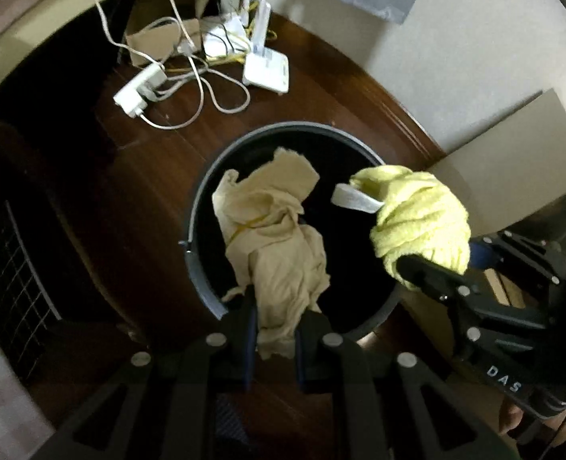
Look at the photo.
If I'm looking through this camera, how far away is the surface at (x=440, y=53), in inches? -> 13.0 in
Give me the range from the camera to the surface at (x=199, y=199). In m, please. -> 0.209 m
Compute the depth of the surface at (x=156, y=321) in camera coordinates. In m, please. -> 0.389 m
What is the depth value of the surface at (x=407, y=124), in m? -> 0.548 m
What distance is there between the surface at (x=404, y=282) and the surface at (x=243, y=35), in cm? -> 71.7 cm
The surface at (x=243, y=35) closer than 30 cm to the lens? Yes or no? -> No
